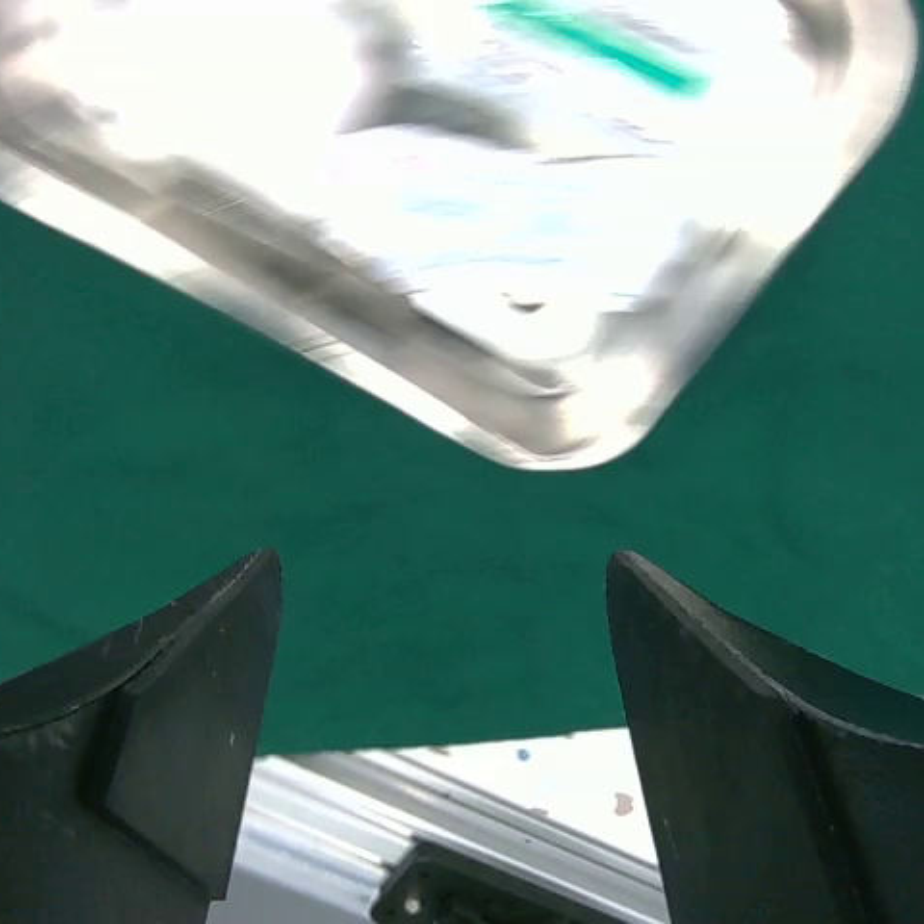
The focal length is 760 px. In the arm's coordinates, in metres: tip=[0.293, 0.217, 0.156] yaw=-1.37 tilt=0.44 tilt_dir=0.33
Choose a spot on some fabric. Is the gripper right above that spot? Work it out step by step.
Fabric: at (108, 464)
Going straight down, the gripper lands at: (468, 362)
Error right in the picture ~ -0.147 m
Error up in the picture ~ -0.049 m
Picture right, in the arm's axes = (cos(yaw), sin(yaw)) = (cos(-1.37), sin(-1.37)) = (0.199, -0.980)
Picture up, in the arm's axes = (-sin(yaw), cos(yaw)) = (0.980, 0.199)
Move = error right * picture right + error up * picture up = -0.147 * (0.199, -0.980) + (-0.049) * (0.980, 0.199) = (-0.077, 0.134) m
Target = tip + move = (0.293, 0.217) + (-0.077, 0.134) = (0.216, 0.351) m
Distance to move = sqrt((-0.077)**2 + 0.134**2) = 0.155 m
Lined up (within 0.02 m)? 0.155 >= 0.02, so no
